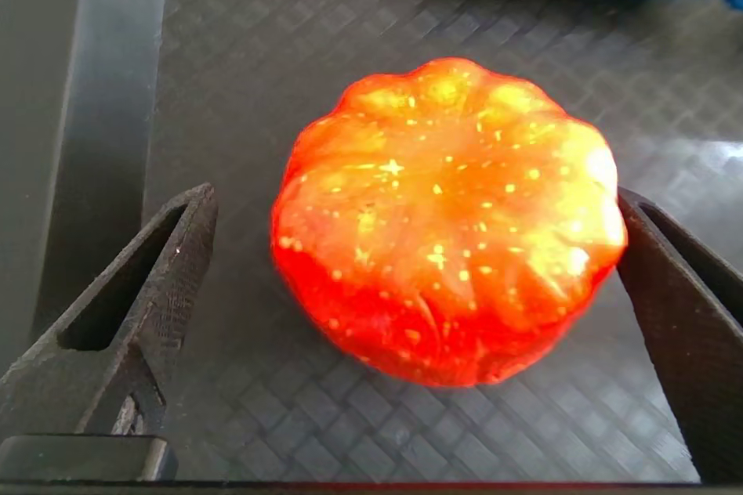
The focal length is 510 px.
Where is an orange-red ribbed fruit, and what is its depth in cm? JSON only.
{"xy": [450, 222], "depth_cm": 10.0}
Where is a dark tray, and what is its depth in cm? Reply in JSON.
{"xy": [305, 34], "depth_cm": 17.5}
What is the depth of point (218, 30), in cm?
17.3
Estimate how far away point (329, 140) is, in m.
0.115
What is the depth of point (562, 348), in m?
0.152
